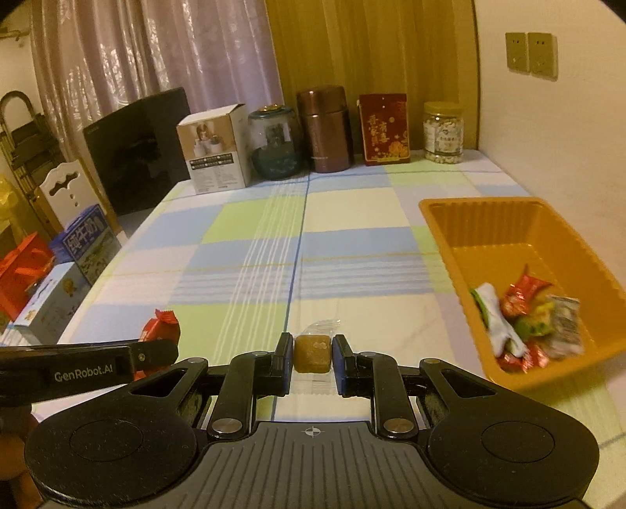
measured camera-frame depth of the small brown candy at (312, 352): 12.8cm
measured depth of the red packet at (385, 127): 57.5cm
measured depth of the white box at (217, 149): 58.4cm
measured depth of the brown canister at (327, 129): 58.4cm
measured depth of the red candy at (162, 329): 18.5cm
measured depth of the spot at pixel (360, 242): 42.3cm
